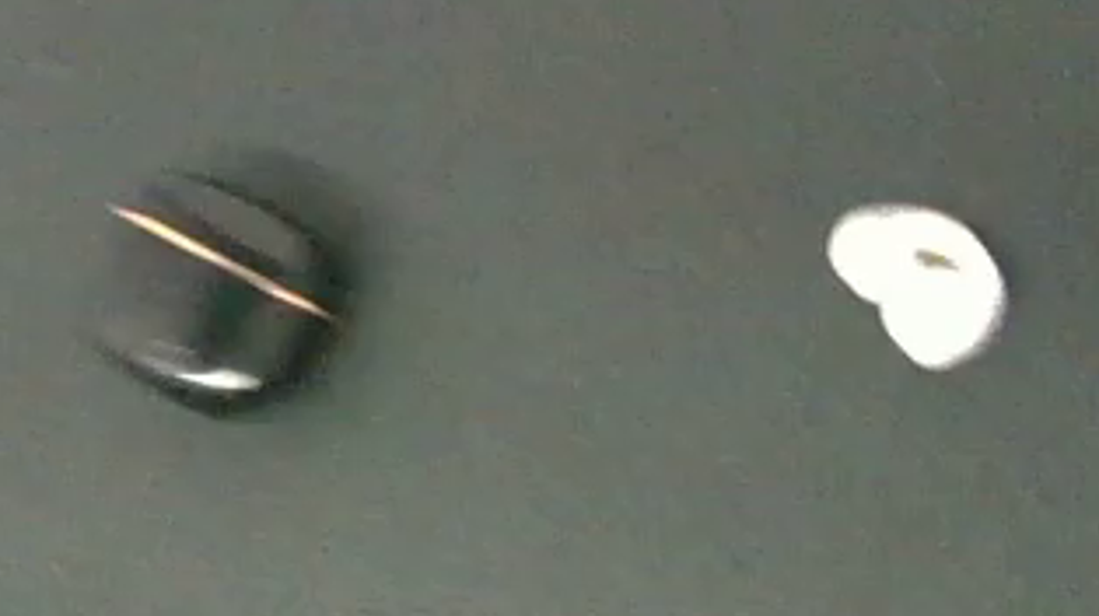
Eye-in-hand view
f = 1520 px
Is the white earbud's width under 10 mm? Nope
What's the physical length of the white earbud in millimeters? Approx. 32 mm
